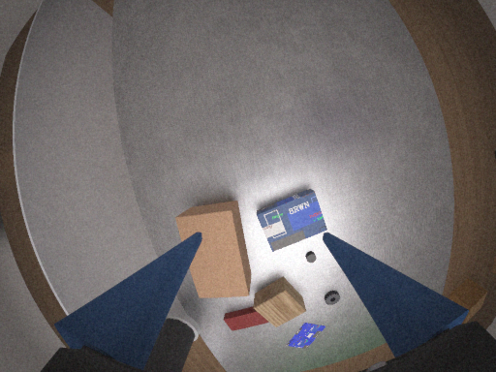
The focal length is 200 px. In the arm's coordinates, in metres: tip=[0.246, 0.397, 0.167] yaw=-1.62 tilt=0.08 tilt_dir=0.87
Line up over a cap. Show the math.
Cap: pixel (310, 257)
Going straight down, the gripper lands at: (263, 198)
Gap right in the image ≈ 0.080 m
Gap up in the image ≈ -0.093 m
Image right, in the arm's axes = (cos(yaw), sin(yaw)) = (cos(-1.62), sin(-1.62)) = (-0.049, -0.999)
Image up, in the arm's axes = (-sin(yaw), cos(yaw)) = (0.999, -0.049)
Move = gap right * image right + gap up * image up = 0.080 * (-0.049, -0.999) + (-0.093) * (0.999, -0.049) = (-0.097, -0.075) m
Target = tip + move = (0.246, 0.397) + (-0.097, -0.075) = (0.149, 0.322) m
Distance to move = sqrt((-0.097)^2 + (-0.075)^2) = 0.123 m
Lined up already (within 0.02 m)? 0.123 >= 0.02, so no
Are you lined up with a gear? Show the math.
Gear: pixel (331, 297)
Going straight down, the gripper lands at: (263, 198)
Gap right in the image ≈ 0.134 m
Gap up in the image ≈ -0.184 m
Image right, in the arm's axes = (cos(yaw), sin(yaw)) = (cos(-1.62), sin(-1.62)) = (-0.049, -0.999)
Image up, in the arm's axes = (-sin(yaw), cos(yaw)) = (0.999, -0.049)
Move = gap right * image right + gap up * image up = 0.134 * (-0.049, -0.999) + (-0.184) * (0.999, -0.049) = (-0.190, -0.125) m
Target = tip + move = (0.246, 0.397) + (-0.190, -0.125) = (0.056, 0.272) m
Distance to move = sqrt((-0.190)^2 + (-0.125)^2) = 0.227 m
Lined up (within 0.02 m)? 0.227 >= 0.02, so no
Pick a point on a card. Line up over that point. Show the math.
Card: pixel (305, 335)
Going straight down, the gripper lands at: (263, 198)
Gap right in the image ≈ 0.105 m
Gap up in the image ≈ -0.304 m
Image right, in the arm's axes = (cos(yaw), sin(yaw)) = (cos(-1.62), sin(-1.62)) = (-0.049, -0.999)
Image up, in the arm's axes = (-sin(yaw), cos(yaw)) = (0.999, -0.049)
Move = gap right * image right + gap up * image up = 0.105 * (-0.049, -0.999) + (-0.304) * (0.999, -0.049) = (-0.309, -0.090) m
Target = tip + move = (0.246, 0.397) + (-0.309, -0.090) = (-0.063, 0.307) m
Distance to move = sqrt((-0.309)^2 + (-0.090)^2) = 0.322 m
Lined up already (within 0.02 m)? 0.322 >= 0.02, so no
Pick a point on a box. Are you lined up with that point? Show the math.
Box: pixel (292, 220)
Going straight down, the gripper lands at: (263, 198)
Gap right in the image ≈ 0.041 m
Gap up in the image ≈ -0.026 m
Image right, in the arm's axes = (cos(yaw), sin(yaw)) = (cos(-1.62), sin(-1.62)) = (-0.049, -0.999)
Image up, in the arm's axes = (-sin(yaw), cos(yaw)) = (0.999, -0.049)
Move = gap right * image right + gap up * image up = 0.041 * (-0.049, -0.999) + (-0.026) * (0.999, -0.049) = (-0.028, -0.040) m
Target = tip + move = (0.246, 0.397) + (-0.028, -0.040) = (0.218, 0.357) m
Distance to move = sqrt((-0.028)^2 + (-0.040)^2) = 0.049 m
Lined up (within 0.02 m)? 0.049 >= 0.02, so no
